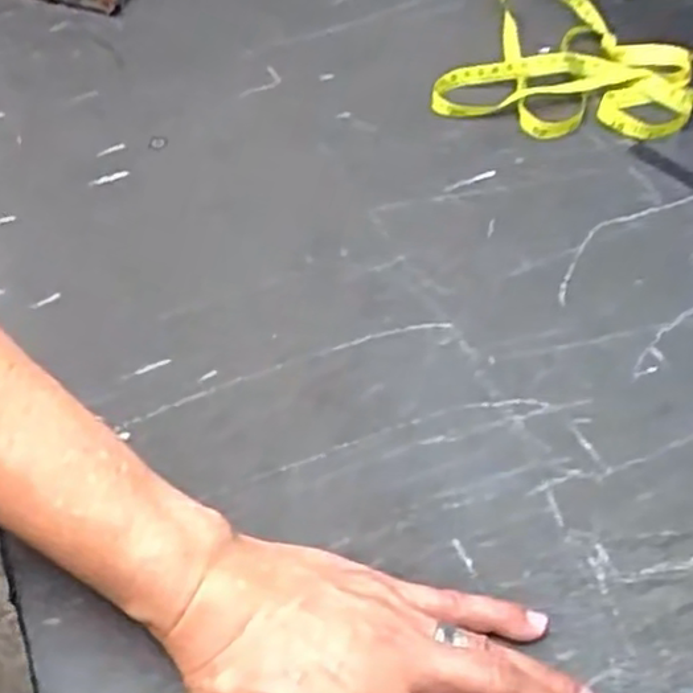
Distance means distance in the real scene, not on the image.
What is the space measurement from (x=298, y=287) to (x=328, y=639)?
242mm

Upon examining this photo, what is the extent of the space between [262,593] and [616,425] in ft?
0.712

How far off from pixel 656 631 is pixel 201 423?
0.241 metres

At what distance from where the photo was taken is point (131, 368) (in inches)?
18.23

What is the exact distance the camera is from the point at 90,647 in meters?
0.352

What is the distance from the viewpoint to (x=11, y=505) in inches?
11.87

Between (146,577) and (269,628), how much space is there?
53 millimetres

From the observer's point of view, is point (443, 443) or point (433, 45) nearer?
point (443, 443)

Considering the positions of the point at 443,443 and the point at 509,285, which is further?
the point at 509,285

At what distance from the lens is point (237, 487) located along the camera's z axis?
0.408m

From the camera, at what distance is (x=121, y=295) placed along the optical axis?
504 mm

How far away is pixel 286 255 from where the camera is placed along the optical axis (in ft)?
1.704

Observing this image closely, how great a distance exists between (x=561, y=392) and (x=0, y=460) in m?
0.287

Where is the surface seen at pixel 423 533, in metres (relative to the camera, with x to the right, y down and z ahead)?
(0.037, 0.090, 0.392)

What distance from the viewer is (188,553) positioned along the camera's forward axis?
1.051ft

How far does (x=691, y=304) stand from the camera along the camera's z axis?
0.492m

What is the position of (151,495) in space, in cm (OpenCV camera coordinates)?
(-7.9, 6.0, 32.6)

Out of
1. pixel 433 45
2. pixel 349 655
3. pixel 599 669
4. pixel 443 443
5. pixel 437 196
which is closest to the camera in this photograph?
pixel 349 655

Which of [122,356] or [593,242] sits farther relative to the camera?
[593,242]

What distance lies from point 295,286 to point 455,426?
136 mm

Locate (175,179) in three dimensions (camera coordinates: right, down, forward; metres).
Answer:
(-0.118, -0.113, 0.570)

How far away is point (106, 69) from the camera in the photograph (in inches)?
25.82

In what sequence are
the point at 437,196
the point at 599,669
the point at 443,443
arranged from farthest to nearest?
the point at 437,196 → the point at 443,443 → the point at 599,669
